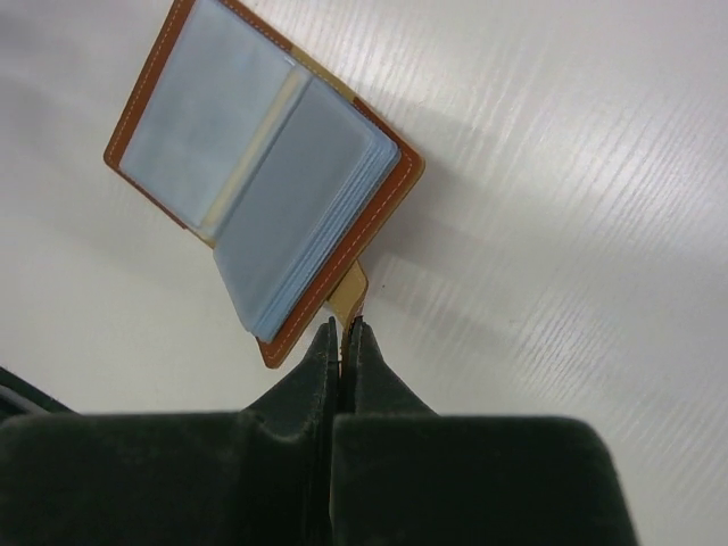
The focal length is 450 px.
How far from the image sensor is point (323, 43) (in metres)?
0.19

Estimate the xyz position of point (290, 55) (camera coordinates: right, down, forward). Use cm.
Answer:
(-3.3, -9.4, 19.0)

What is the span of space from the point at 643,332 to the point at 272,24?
0.684 ft

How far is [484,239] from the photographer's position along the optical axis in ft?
0.64

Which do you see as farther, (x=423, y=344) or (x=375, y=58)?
(x=423, y=344)

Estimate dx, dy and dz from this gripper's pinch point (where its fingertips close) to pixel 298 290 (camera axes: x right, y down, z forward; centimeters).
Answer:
(-1.9, -1.4, 1.8)

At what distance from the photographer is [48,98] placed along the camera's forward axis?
232mm

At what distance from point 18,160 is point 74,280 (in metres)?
0.07

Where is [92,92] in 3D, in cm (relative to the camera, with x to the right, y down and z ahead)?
(-14.0, -9.3, 22.5)

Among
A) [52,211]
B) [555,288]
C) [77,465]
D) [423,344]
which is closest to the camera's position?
[77,465]

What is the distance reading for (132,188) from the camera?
0.23 metres

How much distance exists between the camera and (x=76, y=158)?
0.24 m

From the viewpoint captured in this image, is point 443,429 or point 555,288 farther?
point 555,288

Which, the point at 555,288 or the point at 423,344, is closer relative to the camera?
the point at 555,288

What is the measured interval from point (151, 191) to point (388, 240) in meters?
0.12

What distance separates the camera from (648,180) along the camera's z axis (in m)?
0.17

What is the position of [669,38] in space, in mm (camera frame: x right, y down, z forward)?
(110, -87, 161)

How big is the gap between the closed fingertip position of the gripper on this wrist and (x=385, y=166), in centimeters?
5.7

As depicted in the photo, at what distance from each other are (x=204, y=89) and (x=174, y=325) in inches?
4.98

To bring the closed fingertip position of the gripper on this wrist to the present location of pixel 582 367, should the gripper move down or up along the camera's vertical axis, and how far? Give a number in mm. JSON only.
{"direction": "down", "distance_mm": 22}

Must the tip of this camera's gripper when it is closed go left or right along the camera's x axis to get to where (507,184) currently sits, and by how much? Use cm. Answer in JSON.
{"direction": "right", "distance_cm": 6.5}

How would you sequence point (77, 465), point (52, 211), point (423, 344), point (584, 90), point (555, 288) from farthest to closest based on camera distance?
point (52, 211) > point (423, 344) > point (555, 288) > point (584, 90) > point (77, 465)

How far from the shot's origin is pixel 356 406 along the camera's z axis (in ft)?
0.27

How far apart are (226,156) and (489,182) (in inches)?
4.61

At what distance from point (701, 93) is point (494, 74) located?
7.5cm

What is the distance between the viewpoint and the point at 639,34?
163mm

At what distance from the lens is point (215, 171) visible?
0.20 m
